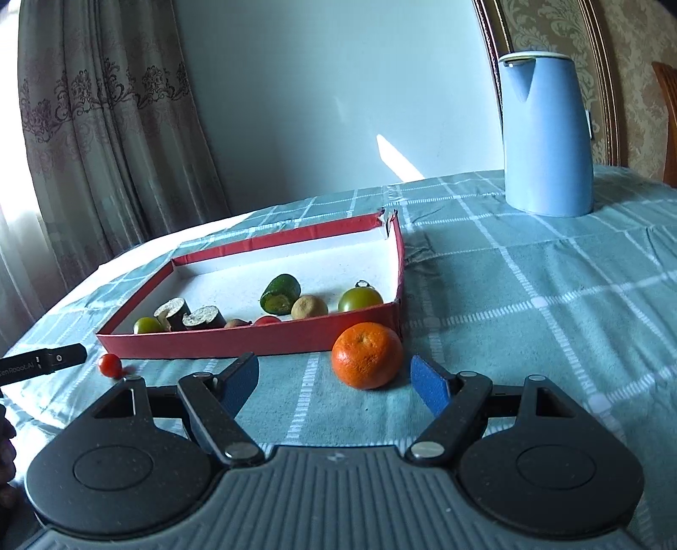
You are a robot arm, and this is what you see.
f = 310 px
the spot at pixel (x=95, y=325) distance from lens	36.2 cm
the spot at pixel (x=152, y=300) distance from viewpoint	35.9 cm
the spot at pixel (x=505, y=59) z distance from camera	29.5 cm
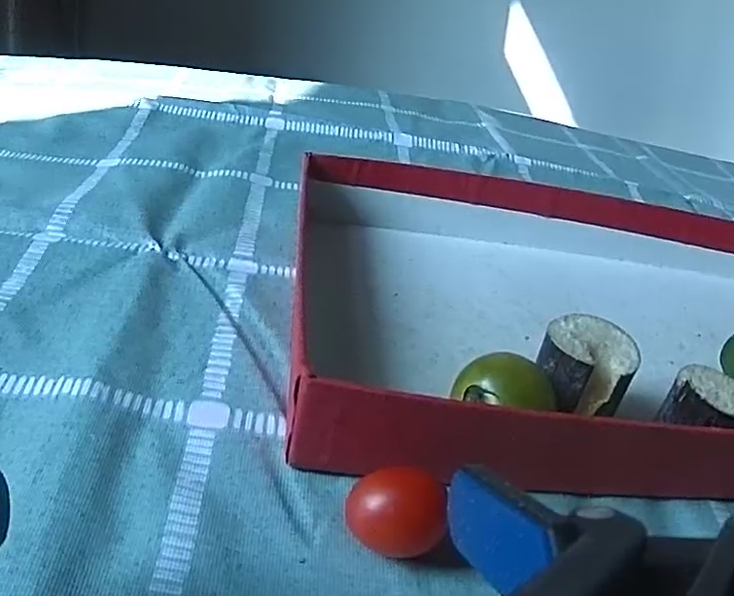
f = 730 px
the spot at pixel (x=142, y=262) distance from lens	28.9 cm
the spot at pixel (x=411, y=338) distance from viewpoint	27.7 cm
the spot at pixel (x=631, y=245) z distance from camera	37.6 cm
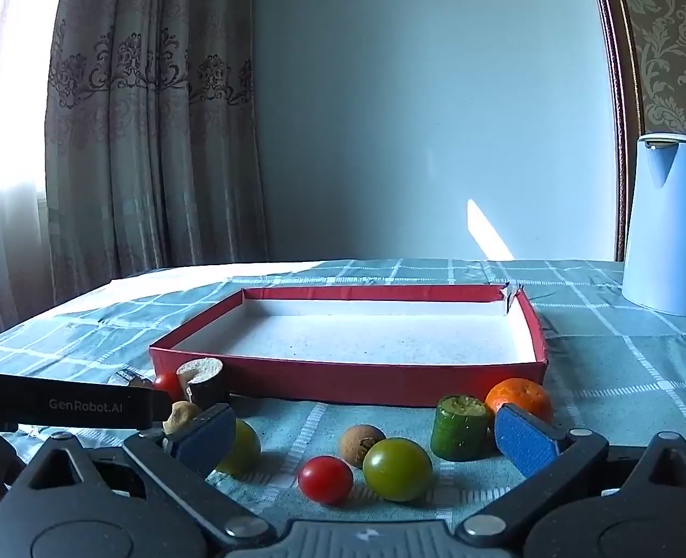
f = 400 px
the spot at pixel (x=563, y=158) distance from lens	95.0 cm
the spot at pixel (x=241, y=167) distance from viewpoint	142.4 cm
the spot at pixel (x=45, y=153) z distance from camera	76.4 cm
